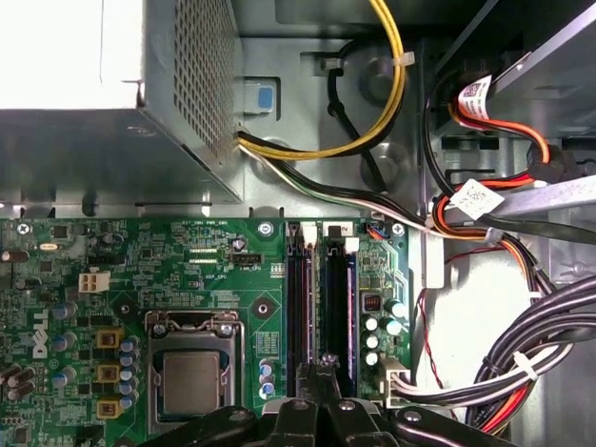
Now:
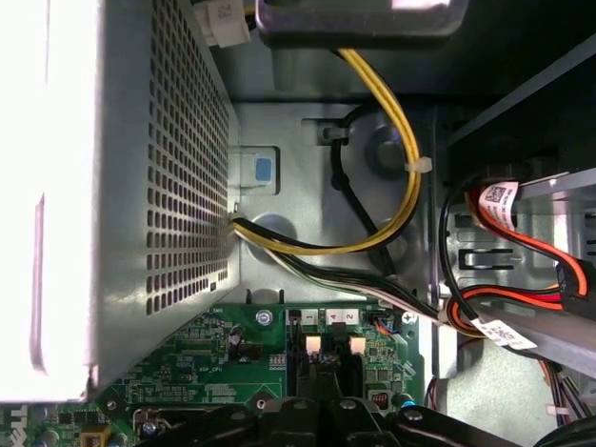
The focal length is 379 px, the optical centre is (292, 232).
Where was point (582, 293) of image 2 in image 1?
[545, 161]
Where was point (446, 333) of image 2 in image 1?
[433, 246]
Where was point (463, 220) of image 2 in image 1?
[448, 142]
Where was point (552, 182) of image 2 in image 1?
[519, 67]
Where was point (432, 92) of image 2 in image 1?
[420, 23]
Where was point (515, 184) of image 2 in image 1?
[489, 78]
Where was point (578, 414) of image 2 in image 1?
[546, 293]
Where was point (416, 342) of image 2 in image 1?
[406, 253]
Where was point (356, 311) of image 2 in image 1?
[351, 223]
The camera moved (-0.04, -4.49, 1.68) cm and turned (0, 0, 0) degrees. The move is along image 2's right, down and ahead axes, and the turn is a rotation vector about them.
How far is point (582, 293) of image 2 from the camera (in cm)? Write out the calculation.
Same point in image 1: (545, 161)
Lens distortion: small
Without the rotation = (545, 161) rotated by (0, 0, 0) degrees = (545, 161)
Shift in y = 161 - 293 = -132 px
Pixels from centre = 161 - 232 = -71 px
Depth = (focal length · move down - pixels from centre · move ahead) / shift = (379 · (-4.49) - (-71) · 1.68) / (-132) = (-1701.71 - (-119.28)) / (-132) = -1582.43 / (-132) = 12.0 cm
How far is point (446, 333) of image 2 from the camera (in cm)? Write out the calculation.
Same point in image 1: (433, 246)
Lens distortion: small
Without the rotation = (433, 246) rotated by (0, 0, 0) degrees = (433, 246)
Shift in y = 246 - 333 = -87 px
Pixels from centre = 246 - 232 = 14 px
Depth = (focal length · move down - pixels from centre · move ahead) / shift = (379 · (-4.49) - 14 · 1.68) / (-87) = (-1701.71 - 23.52) / (-87) = -1725.23 / (-87) = 19.8 cm
